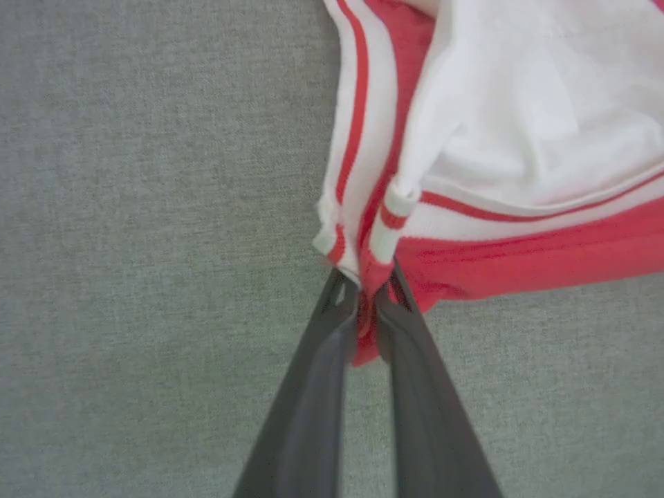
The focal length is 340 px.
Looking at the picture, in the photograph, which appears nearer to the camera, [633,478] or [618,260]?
[618,260]

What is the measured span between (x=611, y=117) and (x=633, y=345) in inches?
3.81

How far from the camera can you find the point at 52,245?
136 millimetres

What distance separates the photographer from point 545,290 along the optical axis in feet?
0.435

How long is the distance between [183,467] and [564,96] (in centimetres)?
20.8

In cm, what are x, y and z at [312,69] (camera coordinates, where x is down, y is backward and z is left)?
(-7.1, -13.0, 0.8)

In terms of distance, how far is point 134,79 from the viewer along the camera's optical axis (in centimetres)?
13.3

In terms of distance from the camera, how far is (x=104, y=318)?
137mm

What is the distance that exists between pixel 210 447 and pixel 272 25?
0.172 metres

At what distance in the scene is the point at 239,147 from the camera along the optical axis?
0.132 meters

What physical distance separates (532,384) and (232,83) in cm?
17.3

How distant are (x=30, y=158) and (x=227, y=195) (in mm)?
81

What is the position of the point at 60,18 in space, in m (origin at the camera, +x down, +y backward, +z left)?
(-0.094, -0.134, 0.111)

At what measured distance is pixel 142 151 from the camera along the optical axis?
5.25 inches

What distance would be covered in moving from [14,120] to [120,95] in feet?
0.148

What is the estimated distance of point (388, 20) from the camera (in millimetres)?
126

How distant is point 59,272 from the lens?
0.446 feet

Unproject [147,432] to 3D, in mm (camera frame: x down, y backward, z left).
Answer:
(74, -139, 74)

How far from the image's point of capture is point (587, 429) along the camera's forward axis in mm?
138
